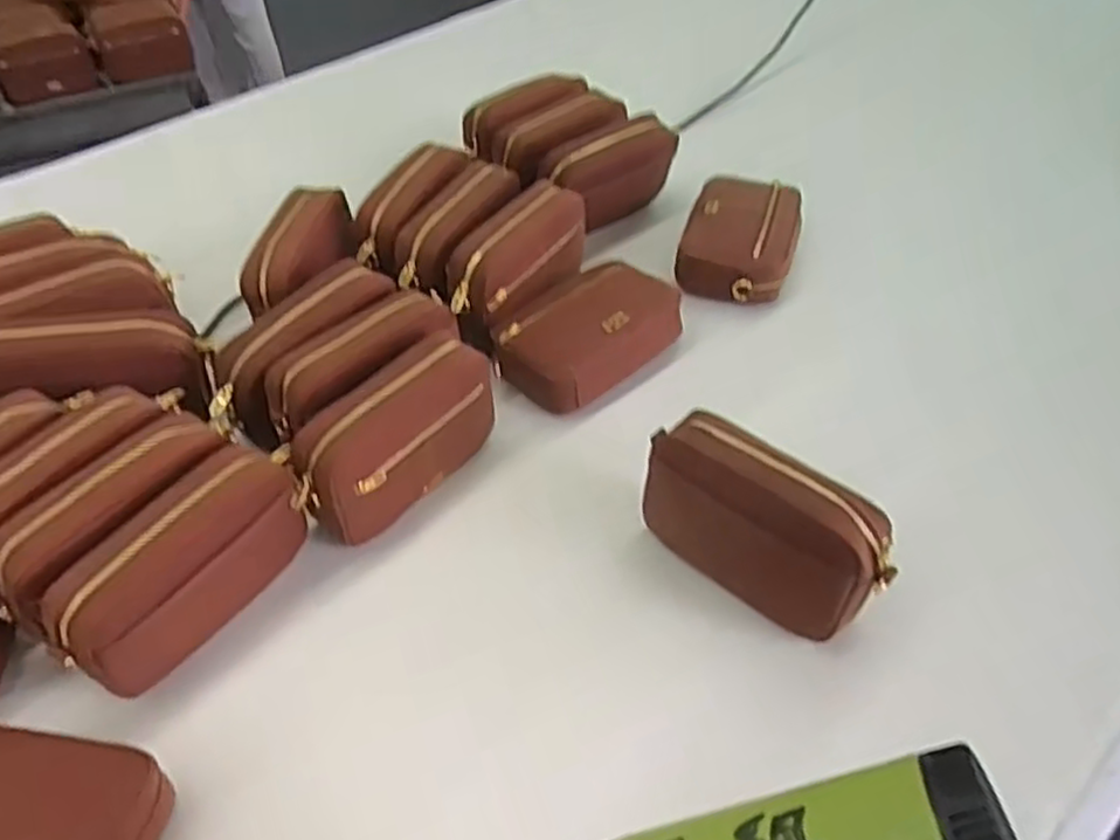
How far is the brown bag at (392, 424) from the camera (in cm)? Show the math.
Endpoints: (309, 509), (488, 360)
Physical span ≈ 20.3 cm
Span in pixels = √((488 − 309)² + (509 − 360)²) = 233 px
Focal length ≈ 840 px
Depth = focal length × physical span ÷ span in pixels = 840 × 20.3 ÷ 233 = 73.2 cm
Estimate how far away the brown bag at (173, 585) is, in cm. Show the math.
Endpoints: (66, 662), (293, 473)
Physical span ≈ 23.0 cm
Span in pixels = √((293 − 66)² + (662 − 473)²) = 295 px
Depth = focal length × physical span ÷ span in pixels = 840 × 23.0 ÷ 295 = 65.5 cm
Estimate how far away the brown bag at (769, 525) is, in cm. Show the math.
Endpoints: (651, 436), (888, 585)
Physical span ≈ 22.6 cm
Span in pixels = √((888 − 651)² + (585 − 436)²) = 280 px
Depth = focal length × physical span ÷ span in pixels = 840 × 22.6 ÷ 280 = 67.8 cm
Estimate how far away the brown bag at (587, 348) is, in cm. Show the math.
Endpoints: (515, 388), (669, 283)
Physical span ≈ 19.4 cm
Span in pixels = √((669 − 515)² + (388 − 283)²) = 186 px
Depth = focal length × physical span ÷ span in pixels = 840 × 19.4 ÷ 186 = 87.6 cm
